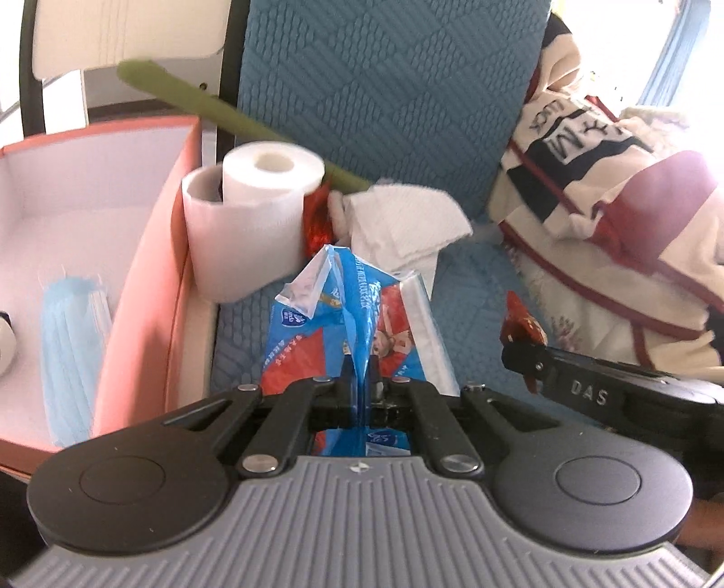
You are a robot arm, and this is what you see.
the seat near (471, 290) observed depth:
377 millimeters
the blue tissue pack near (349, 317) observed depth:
145 millimeters
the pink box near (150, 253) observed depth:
175 millimeters
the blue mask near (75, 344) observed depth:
212 millimeters
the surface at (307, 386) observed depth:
99 millimeters
